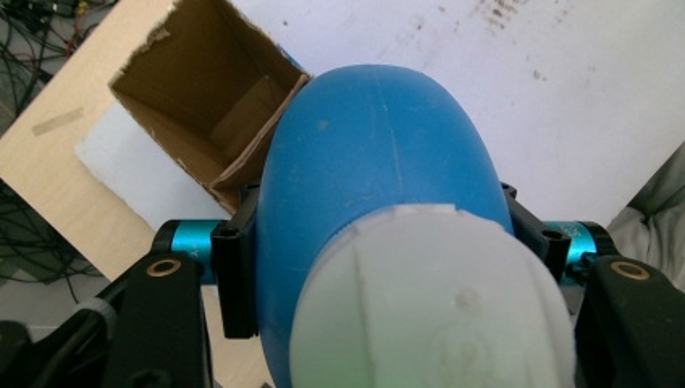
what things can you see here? blue bottle with white cap, cardboard box, gripper, table, white sheet, cables
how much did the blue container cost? can't tell from the photo
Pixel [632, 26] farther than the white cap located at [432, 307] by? around 31.7 centimeters
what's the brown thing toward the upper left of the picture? it's an open cardboard box.
